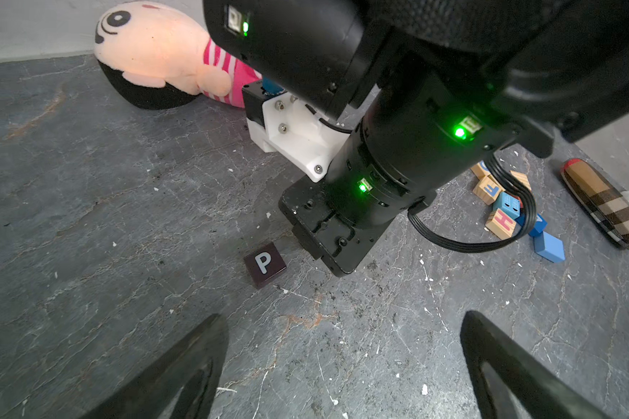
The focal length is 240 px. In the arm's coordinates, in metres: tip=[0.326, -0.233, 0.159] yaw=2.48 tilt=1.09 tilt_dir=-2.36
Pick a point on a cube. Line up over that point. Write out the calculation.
Cube: at (505, 203)
Going straight down, the gripper lands at: (307, 352)
Error right in the picture ≈ 0.263 m
Error up in the picture ≈ 0.170 m
Picture right, in the arm's axes = (cos(yaw), sin(yaw)) = (cos(2.48), sin(2.48)) = (-0.789, 0.614)
Picture up, in the arm's axes = (-sin(yaw), cos(yaw)) = (-0.614, -0.789)
Move = error right × picture right + error up × picture up = 0.263 × (-0.789, 0.614) + 0.170 × (-0.614, -0.789) = (-0.312, 0.027) m
Target = tip + move = (0.326, -0.233) + (-0.312, 0.027) = (0.014, -0.206) m
Length of the move = √((-0.312)² + 0.027²) = 0.313 m
Lined up already (within 0.02 m)? 0.313 ≥ 0.02, so no
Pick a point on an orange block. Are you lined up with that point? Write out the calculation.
Orange block: at (486, 189)
Going straight down, the gripper lands at: (307, 352)
Error right in the picture ≈ 0.243 m
Error up in the picture ≈ 0.191 m
Picture right, in the arm's axes = (cos(yaw), sin(yaw)) = (cos(2.48), sin(2.48)) = (-0.789, 0.614)
Picture up, in the arm's axes = (-sin(yaw), cos(yaw)) = (-0.614, -0.789)
Move = error right × picture right + error up × picture up = 0.243 × (-0.789, 0.614) + 0.191 × (-0.614, -0.789) = (-0.309, -0.001) m
Target = tip + move = (0.326, -0.233) + (-0.309, -0.001) = (0.017, -0.234) m
Length of the move = √((-0.309)² + (-0.001)²) = 0.309 m
Lined up (within 0.02 m)? 0.309 ≥ 0.02, so no
